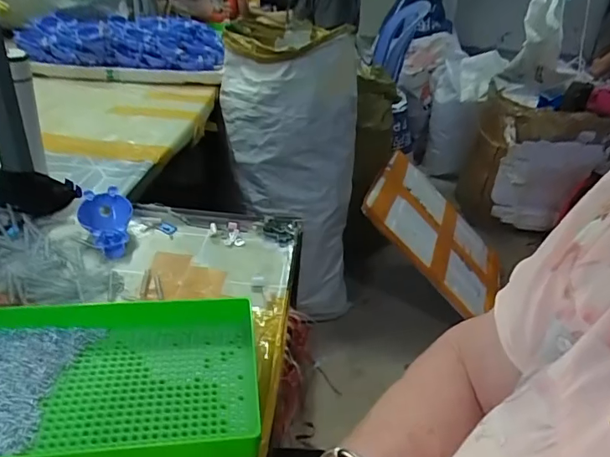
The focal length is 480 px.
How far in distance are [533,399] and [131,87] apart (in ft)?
3.603

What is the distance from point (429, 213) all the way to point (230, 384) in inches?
51.15

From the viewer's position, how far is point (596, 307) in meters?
0.201

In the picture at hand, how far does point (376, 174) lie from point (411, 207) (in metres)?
0.152

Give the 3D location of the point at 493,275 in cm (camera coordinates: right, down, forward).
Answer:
(64.4, 16.2, 165.5)

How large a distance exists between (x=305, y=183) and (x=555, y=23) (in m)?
0.844

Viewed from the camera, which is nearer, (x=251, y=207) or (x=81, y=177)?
(x=81, y=177)

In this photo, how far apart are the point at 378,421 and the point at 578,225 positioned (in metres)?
0.177

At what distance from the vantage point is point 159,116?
1031 mm

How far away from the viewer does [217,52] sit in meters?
1.208

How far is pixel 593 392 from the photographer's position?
18.4 centimetres

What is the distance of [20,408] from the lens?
35.6 cm

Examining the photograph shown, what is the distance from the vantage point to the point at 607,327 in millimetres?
189

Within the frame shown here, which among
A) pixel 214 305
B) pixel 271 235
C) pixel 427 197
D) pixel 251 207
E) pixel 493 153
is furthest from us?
pixel 493 153

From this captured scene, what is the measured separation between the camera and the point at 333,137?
1200 mm

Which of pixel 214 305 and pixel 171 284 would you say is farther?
pixel 171 284

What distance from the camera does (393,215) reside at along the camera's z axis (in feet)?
4.584

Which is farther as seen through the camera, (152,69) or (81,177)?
(152,69)

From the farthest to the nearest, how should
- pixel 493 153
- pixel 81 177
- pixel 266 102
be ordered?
pixel 493 153 → pixel 266 102 → pixel 81 177

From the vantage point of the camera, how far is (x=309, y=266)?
4.463 ft

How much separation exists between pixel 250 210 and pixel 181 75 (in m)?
0.371

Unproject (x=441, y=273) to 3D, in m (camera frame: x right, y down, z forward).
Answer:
(0.413, 0.136, 1.465)

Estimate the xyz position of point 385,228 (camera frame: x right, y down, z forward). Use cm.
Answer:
(22.7, -0.1, 136.8)
